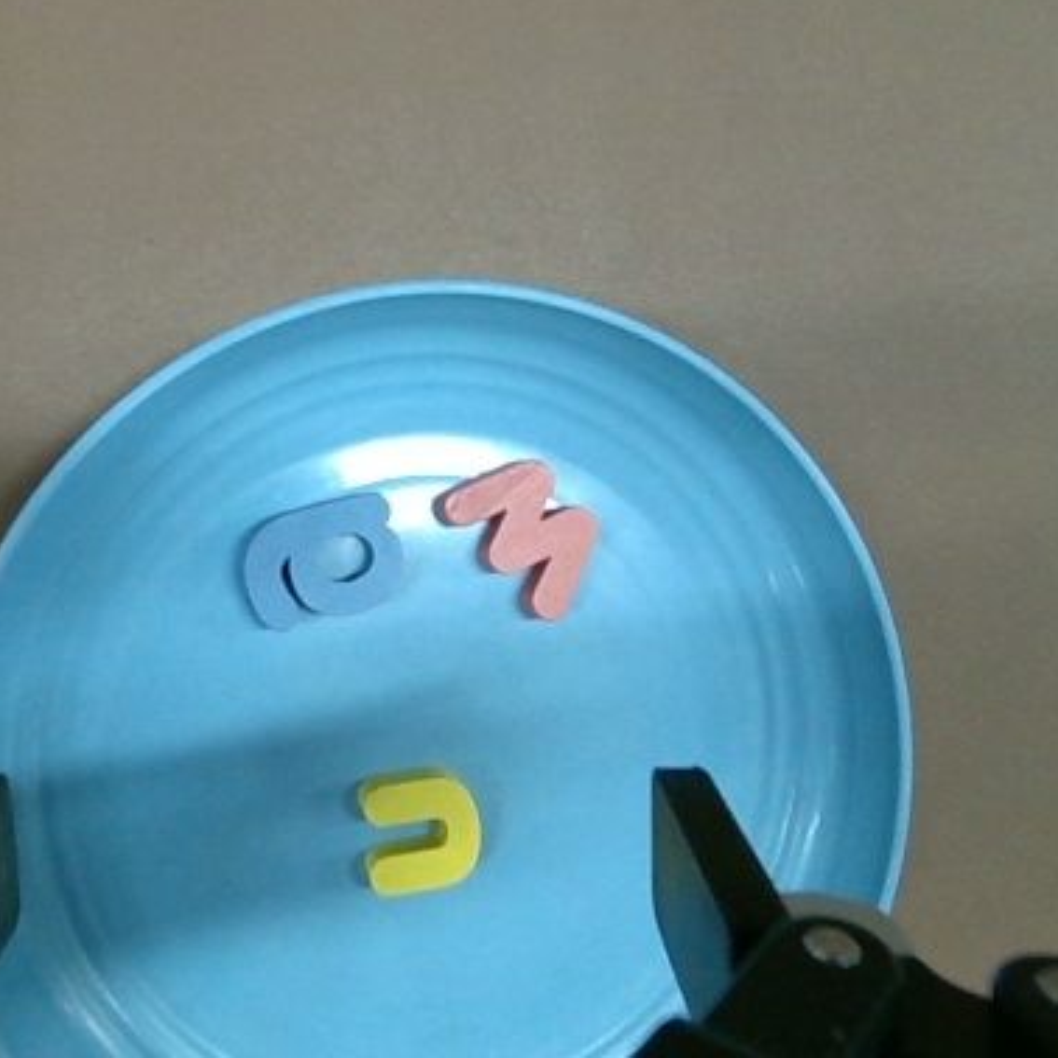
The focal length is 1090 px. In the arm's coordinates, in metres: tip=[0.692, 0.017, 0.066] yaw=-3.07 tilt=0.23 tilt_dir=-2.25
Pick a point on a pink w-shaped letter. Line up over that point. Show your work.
Pink w-shaped letter: pixel (527, 538)
Going straight down, the gripper lands at: (305, 690)
Error right in the image ~ 0.048 m
Error up in the image ~ 0.031 m
Image right, in the arm's axes = (cos(yaw), sin(yaw)) = (cos(-3.07), sin(-3.07)) = (-0.997, -0.072)
Image up, in the arm's axes = (-sin(yaw), cos(yaw)) = (0.072, -0.997)
Move = error right * image right + error up * image up = 0.048 * (-0.997, -0.072) + 0.031 * (0.072, -0.997) = (-0.046, -0.034) m
New position = tip + move = (0.692, 0.017) + (-0.046, -0.034) = (0.646, -0.017) m
Distance to move = sqrt((-0.046)**2 + (-0.034)**2) = 0.057 m
Lined up already (within 0.02 m)? 0.057 >= 0.02, so no
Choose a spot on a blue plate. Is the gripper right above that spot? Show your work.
Blue plate: pixel (186, 748)
Going straight down, the gripper lands at: (305, 690)
Error right in the image ~ -0.024 m
Error up in the image ~ -0.010 m
Image right, in the arm's axes = (cos(yaw), sin(yaw)) = (cos(-3.07), sin(-3.07)) = (-0.997, -0.072)
Image up, in the arm's axes = (-sin(yaw), cos(yaw)) = (0.072, -0.997)
Move = error right * image right + error up * image up = -0.024 * (-0.997, -0.072) + (-0.010) * (0.072, -0.997) = (0.023, 0.012) m
New position = tip + move = (0.692, 0.017) + (0.023, 0.012) = (0.715, 0.029) m
Distance to move = sqrt(0.023**2 + 0.012**2) = 0.026 m
Lined up (within 0.02 m)? 0.026 >= 0.02, so no
